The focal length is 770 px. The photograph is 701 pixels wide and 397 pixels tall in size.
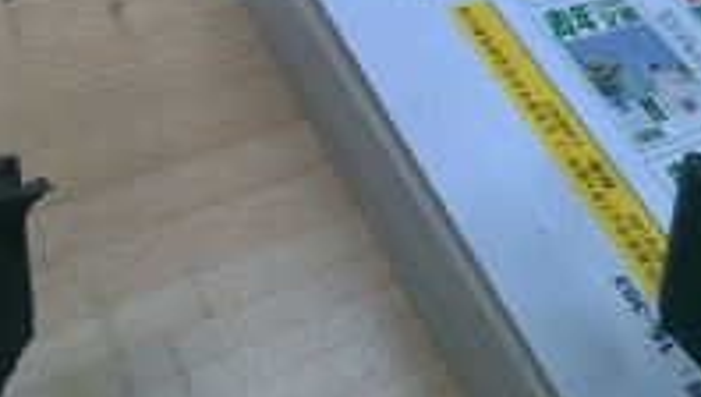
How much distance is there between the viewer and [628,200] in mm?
128

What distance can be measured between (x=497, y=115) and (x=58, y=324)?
3.18 inches

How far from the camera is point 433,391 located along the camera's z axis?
5.09 inches

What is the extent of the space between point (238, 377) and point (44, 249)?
0.133 ft

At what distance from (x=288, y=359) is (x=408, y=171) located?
36 millimetres

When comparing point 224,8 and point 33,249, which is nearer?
point 33,249

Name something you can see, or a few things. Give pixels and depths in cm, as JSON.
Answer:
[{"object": "white book", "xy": [646, 79], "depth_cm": 14.4}]

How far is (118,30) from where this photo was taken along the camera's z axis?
0.513 ft

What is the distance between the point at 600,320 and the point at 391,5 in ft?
0.210

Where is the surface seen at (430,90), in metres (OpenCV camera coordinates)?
(0.013, -0.018, 0.131)

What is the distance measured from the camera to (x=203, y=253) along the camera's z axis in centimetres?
13.5

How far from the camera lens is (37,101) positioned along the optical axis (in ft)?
0.473

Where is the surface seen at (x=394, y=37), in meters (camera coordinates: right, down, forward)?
(0.007, -0.028, 0.136)

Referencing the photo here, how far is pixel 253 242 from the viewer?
0.137 m

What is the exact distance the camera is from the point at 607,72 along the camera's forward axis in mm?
143

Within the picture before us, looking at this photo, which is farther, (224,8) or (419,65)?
(224,8)

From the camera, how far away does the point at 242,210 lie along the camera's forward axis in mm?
140

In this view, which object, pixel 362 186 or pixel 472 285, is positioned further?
pixel 362 186
